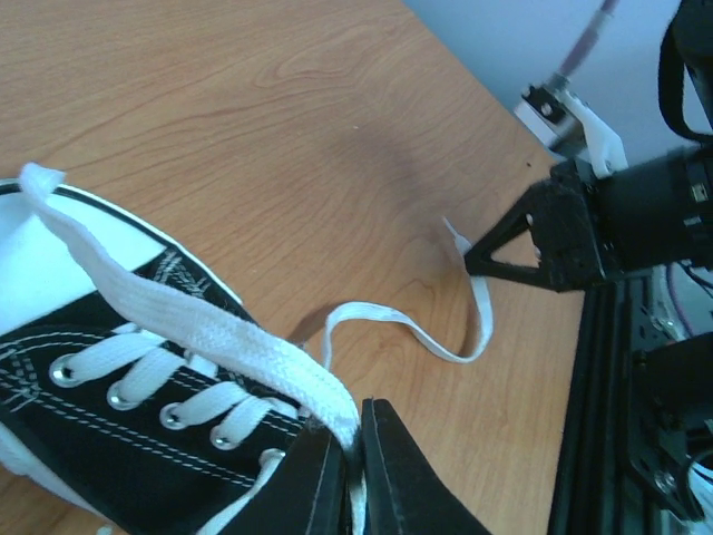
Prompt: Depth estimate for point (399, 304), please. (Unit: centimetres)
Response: 27.0 cm

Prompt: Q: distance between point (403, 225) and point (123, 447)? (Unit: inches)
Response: 8.9 in

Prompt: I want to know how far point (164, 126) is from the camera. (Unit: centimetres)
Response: 23.9 cm

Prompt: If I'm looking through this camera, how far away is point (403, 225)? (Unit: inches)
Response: 12.3 in

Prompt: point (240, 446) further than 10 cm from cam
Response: yes

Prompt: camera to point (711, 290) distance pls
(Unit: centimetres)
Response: 59.8 cm

